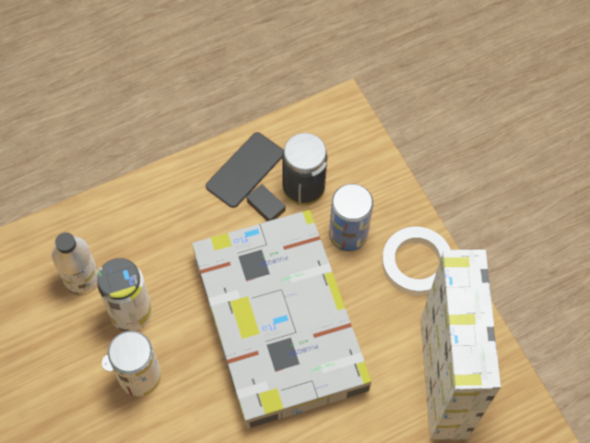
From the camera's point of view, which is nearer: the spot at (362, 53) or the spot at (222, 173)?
spot at (222, 173)
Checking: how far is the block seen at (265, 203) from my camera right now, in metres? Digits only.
1.74
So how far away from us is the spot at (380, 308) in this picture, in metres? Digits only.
1.68
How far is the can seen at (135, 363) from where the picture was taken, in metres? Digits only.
1.51
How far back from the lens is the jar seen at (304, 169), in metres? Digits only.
1.65
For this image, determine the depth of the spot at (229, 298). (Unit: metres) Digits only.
1.63
